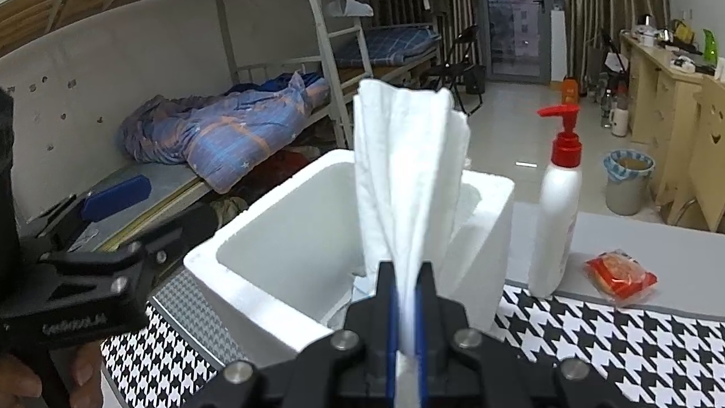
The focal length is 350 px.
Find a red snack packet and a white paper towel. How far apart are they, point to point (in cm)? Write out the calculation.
Red snack packet: pixel (618, 275), depth ≈ 30.2 cm
White paper towel: pixel (410, 140), depth ≈ 13.1 cm
Difference across the image ≈ 24.7 cm
Depth difference = 30.2 - 13.1 = 17.1 cm
Straight-line distance = √(difference across the image² + depth difference²) = √(24.7² + 17.1²) = 30.0 cm
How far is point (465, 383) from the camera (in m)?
0.068
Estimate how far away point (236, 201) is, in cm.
163.0
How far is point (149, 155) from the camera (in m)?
1.492
